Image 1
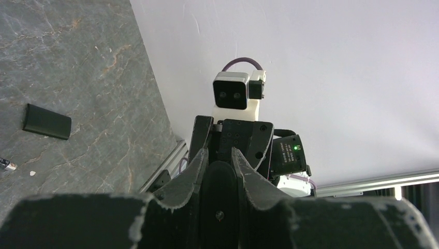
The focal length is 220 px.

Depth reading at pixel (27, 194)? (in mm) 287 mm
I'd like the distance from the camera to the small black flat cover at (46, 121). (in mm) 326 mm
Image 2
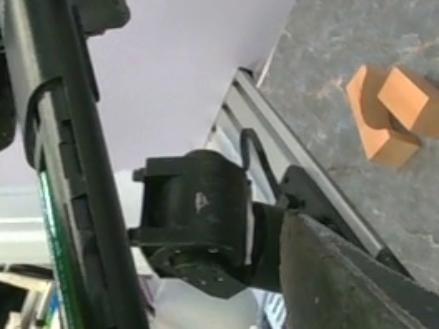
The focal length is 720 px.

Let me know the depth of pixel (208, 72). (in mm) 804 mm
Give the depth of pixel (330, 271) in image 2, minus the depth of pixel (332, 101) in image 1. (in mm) -617 mm
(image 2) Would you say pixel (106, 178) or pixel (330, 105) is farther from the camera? pixel (330, 105)
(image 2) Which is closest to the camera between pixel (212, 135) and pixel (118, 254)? pixel (118, 254)
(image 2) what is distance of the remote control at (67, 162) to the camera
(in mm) 125 mm
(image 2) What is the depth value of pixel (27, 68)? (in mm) 135 mm
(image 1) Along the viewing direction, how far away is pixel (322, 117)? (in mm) 752 mm
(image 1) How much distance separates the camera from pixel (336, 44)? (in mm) 673 mm
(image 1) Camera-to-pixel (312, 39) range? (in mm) 677 mm
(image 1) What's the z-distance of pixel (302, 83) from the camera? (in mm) 723 mm
